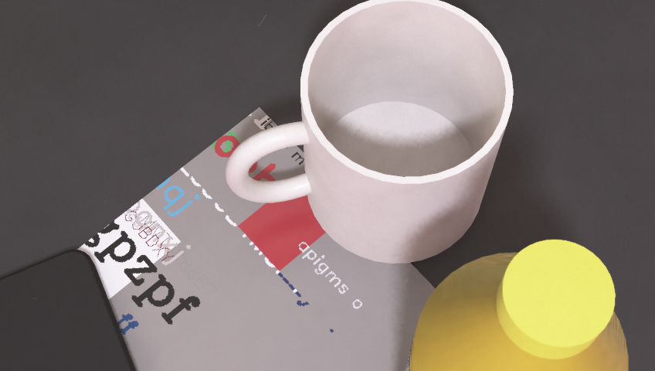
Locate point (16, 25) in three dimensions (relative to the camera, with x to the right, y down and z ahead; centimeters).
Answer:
(-16.2, -8.4, 58.1)

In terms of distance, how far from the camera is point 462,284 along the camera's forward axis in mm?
351

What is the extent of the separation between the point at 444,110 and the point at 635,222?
106 millimetres

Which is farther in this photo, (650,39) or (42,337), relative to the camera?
(650,39)

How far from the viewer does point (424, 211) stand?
46.9 cm

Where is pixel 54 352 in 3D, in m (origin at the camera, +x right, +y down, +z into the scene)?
(-0.124, 0.075, 0.504)

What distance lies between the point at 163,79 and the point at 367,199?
0.157 meters

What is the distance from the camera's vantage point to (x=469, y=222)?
52.4 cm

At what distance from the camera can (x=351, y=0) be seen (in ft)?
1.924

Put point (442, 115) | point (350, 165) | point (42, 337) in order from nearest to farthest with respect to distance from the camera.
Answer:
1. point (350, 165)
2. point (42, 337)
3. point (442, 115)

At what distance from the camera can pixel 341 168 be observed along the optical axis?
44.9cm

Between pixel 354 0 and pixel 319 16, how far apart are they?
0.021m

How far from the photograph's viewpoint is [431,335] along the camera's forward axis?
1.151ft

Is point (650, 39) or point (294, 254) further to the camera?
point (650, 39)

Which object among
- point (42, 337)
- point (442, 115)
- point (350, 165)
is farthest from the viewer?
point (442, 115)

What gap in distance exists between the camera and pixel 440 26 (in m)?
0.485

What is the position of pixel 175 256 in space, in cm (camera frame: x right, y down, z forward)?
(-7.2, 3.4, 53.1)

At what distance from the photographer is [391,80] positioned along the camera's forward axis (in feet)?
1.763

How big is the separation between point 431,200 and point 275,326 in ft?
0.349

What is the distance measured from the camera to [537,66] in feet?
1.872

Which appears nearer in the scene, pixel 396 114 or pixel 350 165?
pixel 350 165

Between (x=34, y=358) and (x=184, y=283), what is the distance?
0.076 meters
